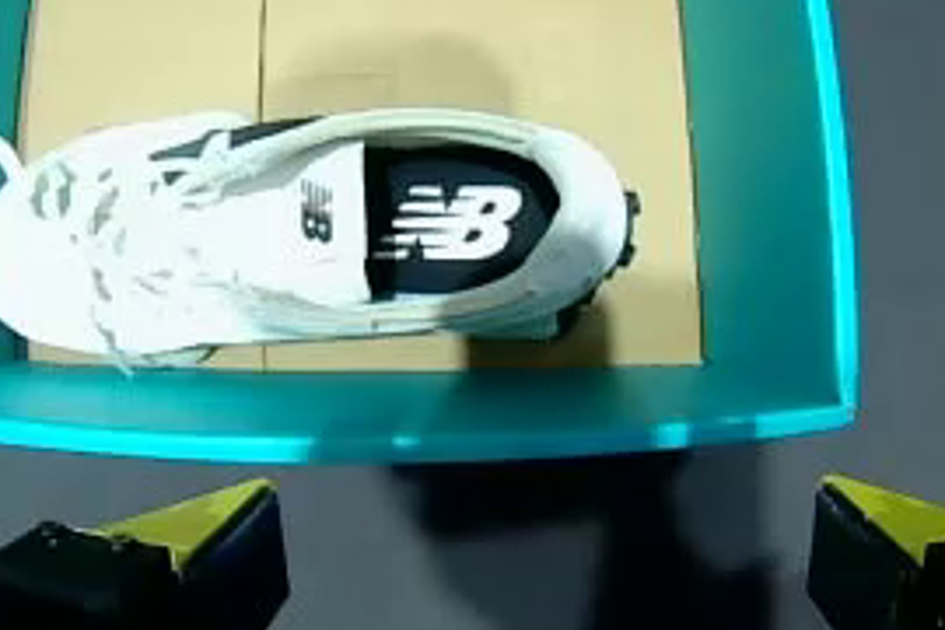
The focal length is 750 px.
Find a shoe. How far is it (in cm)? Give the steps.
Position in the image: (169, 243)
Endpoints: (291, 125), (307, 338)
Size in the image = sqrt((307 - 291)^2 + (338 - 125)^2) = 214 px
Actual size: about 7.1 cm
Depth = focal length * actual size / size in the image = 750 * 7.1 / 214 = 24.9 cm
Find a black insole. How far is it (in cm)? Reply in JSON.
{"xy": [456, 211], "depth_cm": 29.8}
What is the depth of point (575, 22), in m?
0.36
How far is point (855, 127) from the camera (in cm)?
38.1
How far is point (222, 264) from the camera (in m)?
0.24
